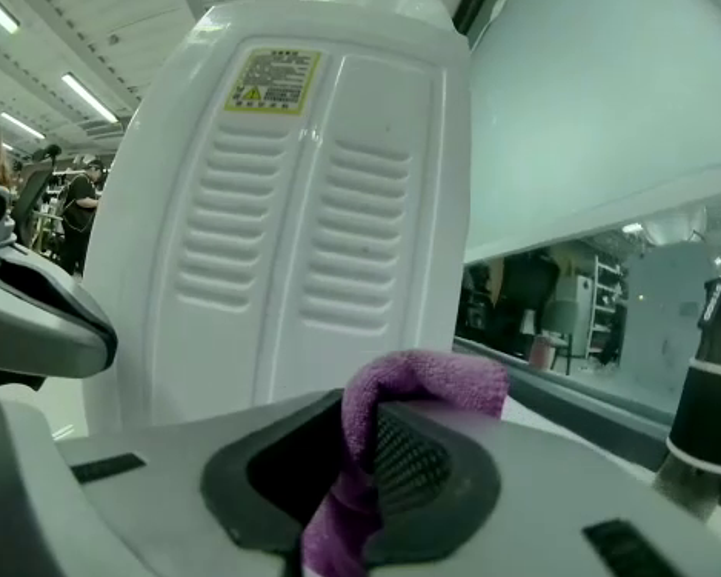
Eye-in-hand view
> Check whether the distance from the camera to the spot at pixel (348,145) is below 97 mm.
no
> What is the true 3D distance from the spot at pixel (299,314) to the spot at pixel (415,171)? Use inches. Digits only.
4.5
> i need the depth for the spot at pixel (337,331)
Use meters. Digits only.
0.132
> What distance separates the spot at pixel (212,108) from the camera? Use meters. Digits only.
0.119
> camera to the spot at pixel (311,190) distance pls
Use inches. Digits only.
5.1
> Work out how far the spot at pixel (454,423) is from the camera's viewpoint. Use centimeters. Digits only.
7.0
